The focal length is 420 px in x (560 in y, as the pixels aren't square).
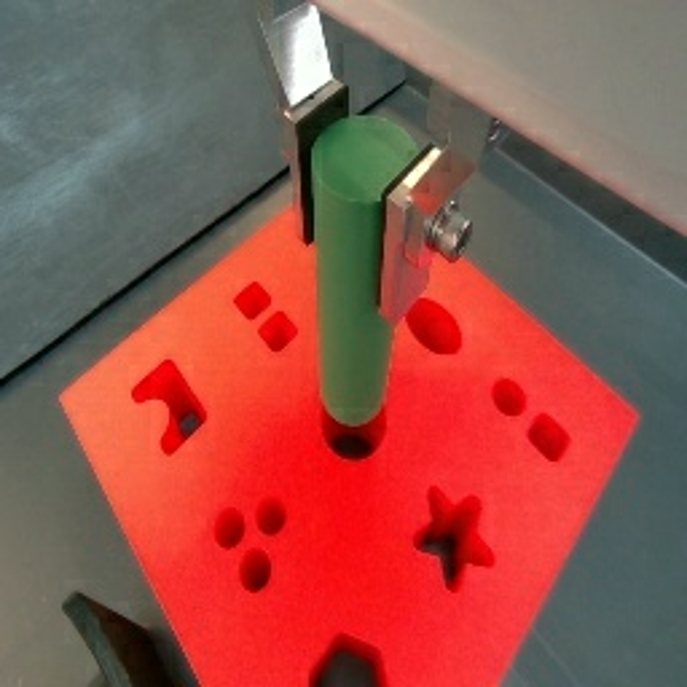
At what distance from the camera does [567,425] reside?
0.733 feet

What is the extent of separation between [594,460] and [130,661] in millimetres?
230

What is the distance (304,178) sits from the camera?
132mm

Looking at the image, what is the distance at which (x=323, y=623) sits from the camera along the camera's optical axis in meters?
0.181

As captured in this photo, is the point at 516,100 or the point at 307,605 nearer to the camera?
the point at 516,100

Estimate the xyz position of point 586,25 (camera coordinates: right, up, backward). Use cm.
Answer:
(3.7, 3.5, -6.2)

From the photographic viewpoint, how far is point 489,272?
33.7 cm

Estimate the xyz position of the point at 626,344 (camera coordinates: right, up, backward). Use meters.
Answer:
(0.216, -0.001, -0.308)

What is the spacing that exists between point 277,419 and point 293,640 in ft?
0.262

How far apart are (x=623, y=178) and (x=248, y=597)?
18.0 cm

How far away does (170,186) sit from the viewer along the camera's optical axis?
13.13 inches

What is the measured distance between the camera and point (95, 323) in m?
0.308

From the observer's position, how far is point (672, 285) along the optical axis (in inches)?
13.08

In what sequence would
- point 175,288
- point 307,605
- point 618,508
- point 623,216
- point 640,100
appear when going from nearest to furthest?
point 640,100 < point 307,605 < point 618,508 < point 175,288 < point 623,216

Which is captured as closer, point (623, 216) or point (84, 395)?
point (84, 395)

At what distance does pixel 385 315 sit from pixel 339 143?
42 millimetres

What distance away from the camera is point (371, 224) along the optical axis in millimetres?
119

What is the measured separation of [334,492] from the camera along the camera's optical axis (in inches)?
8.13

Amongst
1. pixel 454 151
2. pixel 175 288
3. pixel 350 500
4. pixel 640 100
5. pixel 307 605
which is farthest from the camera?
pixel 175 288

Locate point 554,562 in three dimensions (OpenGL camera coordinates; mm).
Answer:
(101, -76, -193)

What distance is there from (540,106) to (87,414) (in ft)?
0.772

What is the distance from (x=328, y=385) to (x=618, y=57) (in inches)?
5.21

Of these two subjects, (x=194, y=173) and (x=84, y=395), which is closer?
(x=84, y=395)
